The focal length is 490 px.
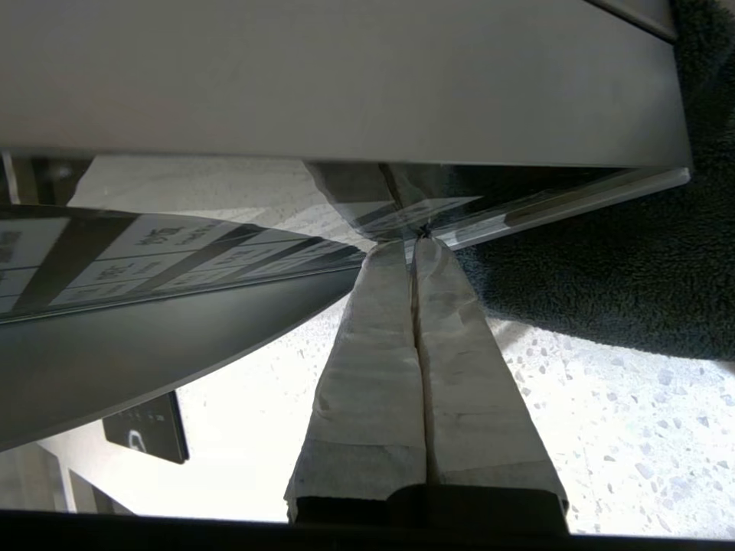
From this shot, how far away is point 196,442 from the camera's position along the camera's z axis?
1.302 ft

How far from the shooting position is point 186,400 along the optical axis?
1.316 feet

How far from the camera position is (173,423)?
1.373ft

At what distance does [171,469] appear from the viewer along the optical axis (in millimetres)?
449
